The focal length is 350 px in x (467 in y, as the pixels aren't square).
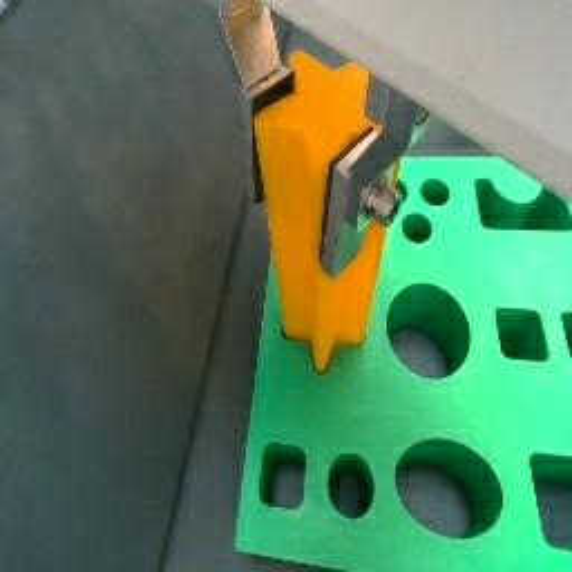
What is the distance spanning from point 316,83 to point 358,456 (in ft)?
0.48

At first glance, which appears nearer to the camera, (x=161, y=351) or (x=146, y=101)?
(x=161, y=351)

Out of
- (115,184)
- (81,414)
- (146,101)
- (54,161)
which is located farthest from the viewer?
(146,101)

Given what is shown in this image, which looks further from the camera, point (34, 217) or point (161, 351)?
point (161, 351)

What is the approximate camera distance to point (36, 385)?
21.0 cm

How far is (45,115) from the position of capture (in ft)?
0.80

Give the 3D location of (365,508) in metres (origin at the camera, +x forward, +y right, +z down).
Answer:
(0.211, 0.052, 0.100)

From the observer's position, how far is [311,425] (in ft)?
0.67

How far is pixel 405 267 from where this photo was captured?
0.24m

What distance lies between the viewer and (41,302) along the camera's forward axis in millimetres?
220

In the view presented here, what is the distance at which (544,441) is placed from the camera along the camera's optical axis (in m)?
0.19

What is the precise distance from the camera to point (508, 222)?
0.901 ft

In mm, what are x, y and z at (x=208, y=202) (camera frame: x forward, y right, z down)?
(325, -65, -60)

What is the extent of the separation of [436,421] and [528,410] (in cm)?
5.1

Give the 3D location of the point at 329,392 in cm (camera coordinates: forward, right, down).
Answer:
(21.0, 3.0, 4.7)

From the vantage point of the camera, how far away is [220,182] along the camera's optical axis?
33.8 cm

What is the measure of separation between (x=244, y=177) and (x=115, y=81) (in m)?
0.13

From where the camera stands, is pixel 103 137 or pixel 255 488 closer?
pixel 255 488

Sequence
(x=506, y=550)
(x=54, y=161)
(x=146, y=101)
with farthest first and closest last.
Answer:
(x=146, y=101) → (x=54, y=161) → (x=506, y=550)

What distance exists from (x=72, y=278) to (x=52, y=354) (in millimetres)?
40

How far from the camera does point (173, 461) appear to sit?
25.6 cm

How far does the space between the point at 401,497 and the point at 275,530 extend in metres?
0.08

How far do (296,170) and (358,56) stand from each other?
0.06 meters
